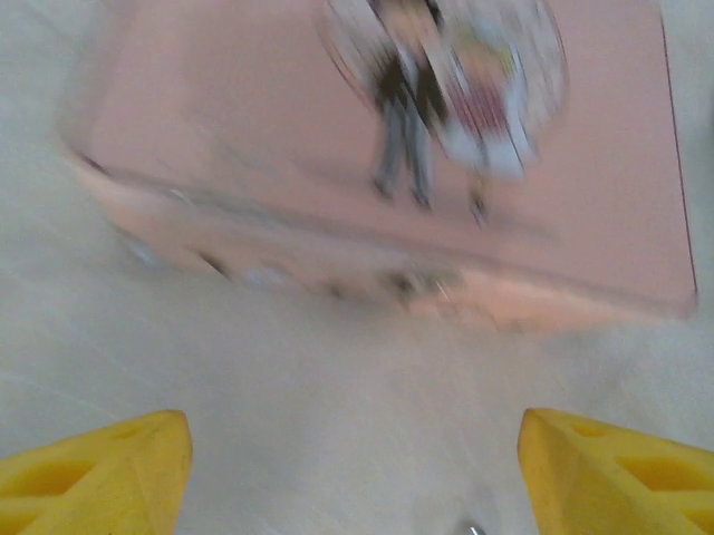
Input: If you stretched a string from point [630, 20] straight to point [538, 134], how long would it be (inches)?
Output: 4.1 inches.
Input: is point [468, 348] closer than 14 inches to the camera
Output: Yes.
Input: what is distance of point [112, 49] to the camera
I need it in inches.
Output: 5.1 inches.
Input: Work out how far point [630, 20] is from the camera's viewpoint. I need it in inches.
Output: 8.6 inches.
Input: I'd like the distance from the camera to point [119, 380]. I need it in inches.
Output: 7.2 inches.
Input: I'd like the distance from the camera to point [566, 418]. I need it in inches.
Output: 3.3 inches.
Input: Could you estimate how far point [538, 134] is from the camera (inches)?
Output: 7.1 inches.
